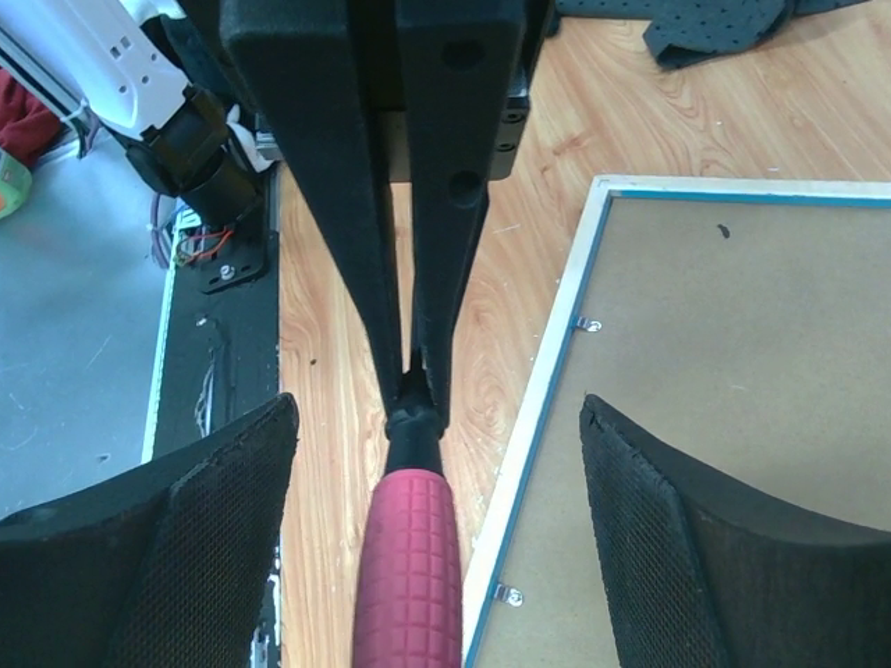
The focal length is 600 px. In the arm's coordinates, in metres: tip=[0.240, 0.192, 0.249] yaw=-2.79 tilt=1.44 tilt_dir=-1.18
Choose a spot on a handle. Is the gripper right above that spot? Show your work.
Handle: pixel (407, 633)
Going straight down, the gripper lands at: (566, 576)
Gap right in the picture ≈ 0.002 m
Gap up in the picture ≈ -0.052 m
Picture right, in the arm's axes = (cos(yaw), sin(yaw)) = (cos(-2.79), sin(-2.79)) = (-0.939, -0.344)
Picture up, in the arm's axes = (-sin(yaw), cos(yaw)) = (0.344, -0.939)
Move = gap right × picture right + gap up × picture up = 0.002 × (-0.939, -0.344) + (-0.052) × (0.344, -0.939) = (-0.020, 0.048) m
New position = tip + move = (0.240, 0.192) + (-0.020, 0.048) = (0.220, 0.240) m
Length of the move = √((-0.020)² + 0.048²) = 0.052 m
Lined up (within 0.02 m)? 0.052 ≥ 0.02, so no
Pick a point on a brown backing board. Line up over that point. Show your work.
Brown backing board: pixel (833, 358)
Going straight down, the gripper lands at: (566, 576)
Gap right in the picture ≈ 0.165 m
Gap up in the picture ≈ 0.108 m
Picture right, in the arm's axes = (cos(yaw), sin(yaw)) = (cos(-2.79), sin(-2.79)) = (-0.939, -0.344)
Picture up, in the arm's axes = (-sin(yaw), cos(yaw)) = (0.344, -0.939)
Move = gap right × picture right + gap up × picture up = 0.165 × (-0.939, -0.344) + 0.108 × (0.344, -0.939) = (-0.118, -0.158) m
New position = tip + move = (0.240, 0.192) + (-0.118, -0.158) = (0.122, 0.034) m
Length of the move = √((-0.118)² + (-0.158)²) = 0.197 m
Lined up already (within 0.02 m)? 0.197 ≥ 0.02, so no
